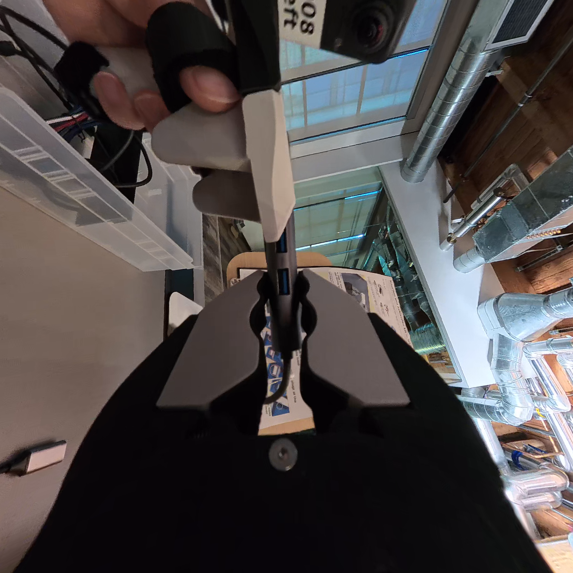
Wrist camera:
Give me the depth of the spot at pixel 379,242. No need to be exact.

approx. 185 in

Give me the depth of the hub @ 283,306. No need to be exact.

approx. 5 in

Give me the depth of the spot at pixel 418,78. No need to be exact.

approx. 108 in

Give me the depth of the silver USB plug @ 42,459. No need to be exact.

approx. 8 in

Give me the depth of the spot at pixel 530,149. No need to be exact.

approx. 93 in

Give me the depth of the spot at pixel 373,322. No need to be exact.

approx. 4 in

